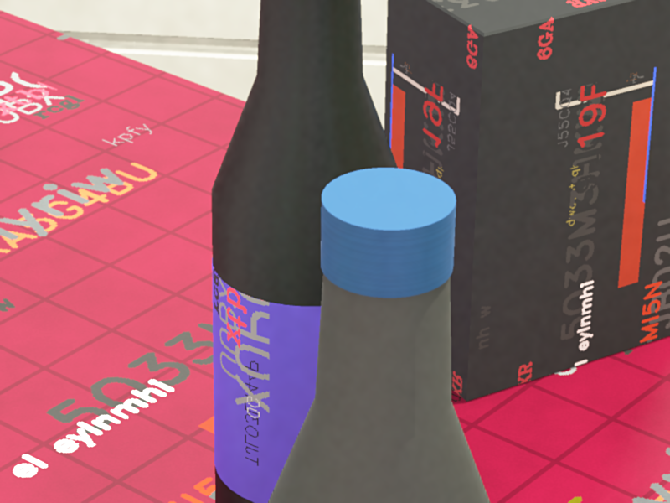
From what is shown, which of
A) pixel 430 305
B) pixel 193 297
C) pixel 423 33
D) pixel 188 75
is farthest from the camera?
pixel 188 75

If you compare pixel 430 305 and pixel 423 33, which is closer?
pixel 430 305

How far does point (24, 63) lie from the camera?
1149 mm

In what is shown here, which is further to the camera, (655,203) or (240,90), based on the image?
(240,90)

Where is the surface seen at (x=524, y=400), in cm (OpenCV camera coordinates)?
(7.0, 5.5, 89.3)

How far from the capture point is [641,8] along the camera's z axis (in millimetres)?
852

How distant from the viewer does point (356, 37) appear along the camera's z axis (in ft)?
2.313

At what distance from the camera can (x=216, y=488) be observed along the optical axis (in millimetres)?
783

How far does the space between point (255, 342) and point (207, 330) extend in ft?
0.660

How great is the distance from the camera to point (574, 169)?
0.868m

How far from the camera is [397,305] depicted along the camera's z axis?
0.532 m

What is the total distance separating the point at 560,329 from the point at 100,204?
0.228m

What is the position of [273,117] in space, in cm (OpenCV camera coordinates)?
(-1.8, -3.9, 70.9)

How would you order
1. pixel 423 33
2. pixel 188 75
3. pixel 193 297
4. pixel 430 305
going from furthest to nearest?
pixel 188 75
pixel 193 297
pixel 423 33
pixel 430 305

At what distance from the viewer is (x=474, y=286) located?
86.7 centimetres

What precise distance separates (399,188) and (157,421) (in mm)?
355

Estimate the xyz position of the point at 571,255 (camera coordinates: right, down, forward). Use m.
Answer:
(0.087, 0.001, 0.886)

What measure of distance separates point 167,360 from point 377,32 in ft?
2.412

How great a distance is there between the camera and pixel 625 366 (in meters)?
0.914

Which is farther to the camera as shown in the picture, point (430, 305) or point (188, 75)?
point (188, 75)

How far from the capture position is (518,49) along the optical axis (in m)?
0.830

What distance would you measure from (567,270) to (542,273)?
0.012m

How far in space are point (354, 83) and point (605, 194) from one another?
0.197 m
